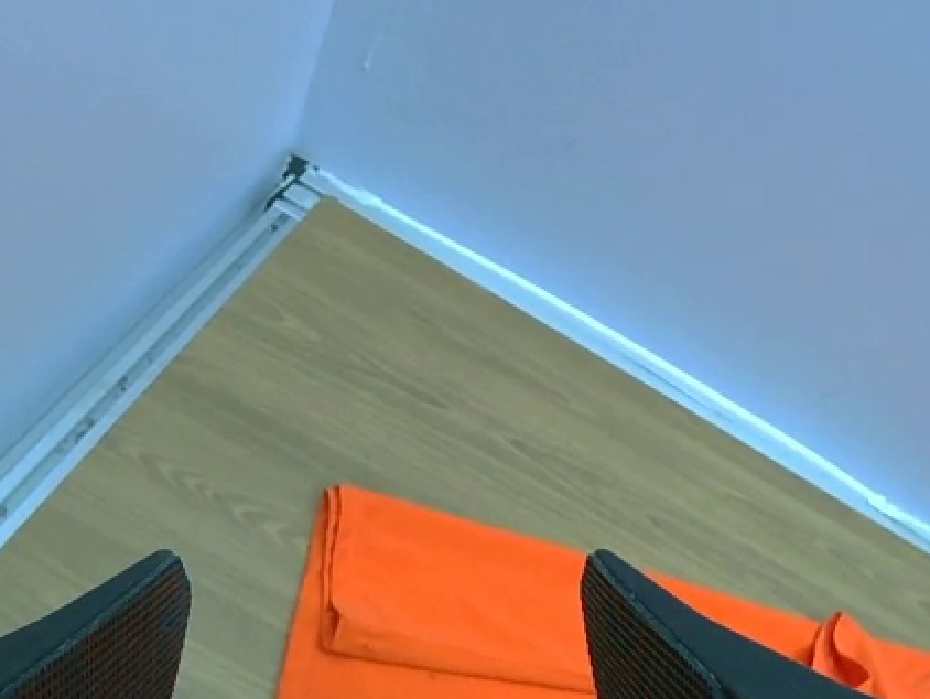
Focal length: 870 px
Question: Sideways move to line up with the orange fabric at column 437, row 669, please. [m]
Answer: right by 0.019 m

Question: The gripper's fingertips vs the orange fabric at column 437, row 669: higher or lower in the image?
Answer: higher

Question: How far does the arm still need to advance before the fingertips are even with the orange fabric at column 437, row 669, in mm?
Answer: about 148 mm

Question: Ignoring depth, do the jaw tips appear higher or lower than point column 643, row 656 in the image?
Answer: higher

